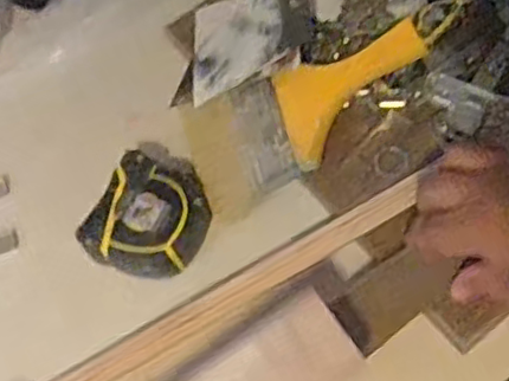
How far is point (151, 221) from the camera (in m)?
0.499
